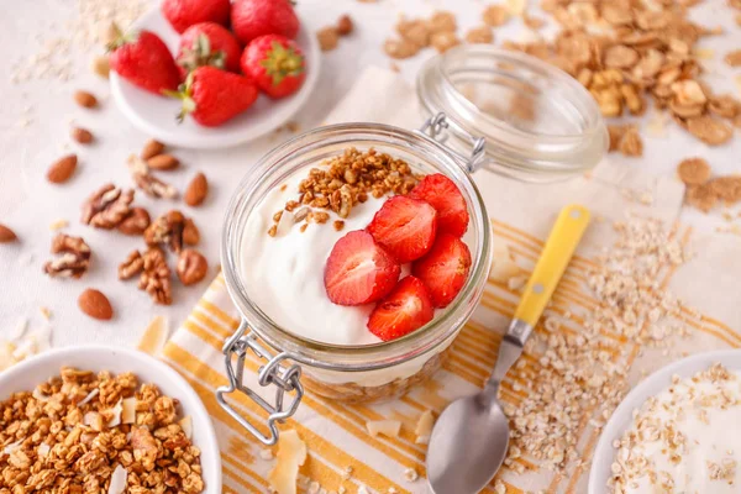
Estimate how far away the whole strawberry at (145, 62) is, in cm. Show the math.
Edges: (138, 31), (172, 91)
Physical size ≈ 3.9 cm
Apparent size = √((172 − 138)² + (91 − 31)²) = 69 px
Focal length ≈ 1100 px
Distance = focal length × physical size / apparent size = 1100 × 3.9 / 69 = 62.2 cm
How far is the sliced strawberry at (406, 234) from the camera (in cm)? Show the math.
Edges: (381, 205), (431, 248)
Physical size ≈ 2.9 cm
Apparent size = √((431 − 381)² + (248 − 205)²) = 66 px
Distance = focal length × physical size / apparent size = 1100 × 2.9 / 66 = 48.3 cm
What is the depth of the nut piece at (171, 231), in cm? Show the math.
Edges: (143, 232), (199, 232)
Physical size ≈ 3.1 cm
Apparent size = 199 − 143 = 56 px
Distance = focal length × physical size / apparent size = 1100 × 3.1 / 56 = 60.9 cm
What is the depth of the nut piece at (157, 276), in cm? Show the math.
Edges: (154, 247), (158, 304)
Physical size ≈ 3.0 cm
Apparent size = √((158 − 154)² + (304 − 247)²) = 57 px
Distance = focal length × physical size / apparent size = 1100 × 3.0 / 57 = 57.9 cm
